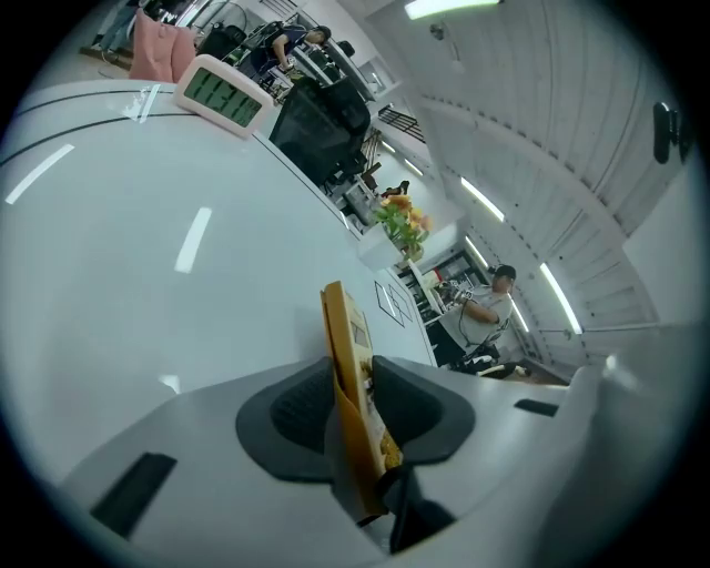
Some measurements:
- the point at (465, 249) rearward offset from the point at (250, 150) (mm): 4232
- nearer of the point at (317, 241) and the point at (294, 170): point at (317, 241)
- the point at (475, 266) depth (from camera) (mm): 4248
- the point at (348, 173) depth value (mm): 2775
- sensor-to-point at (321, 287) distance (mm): 178
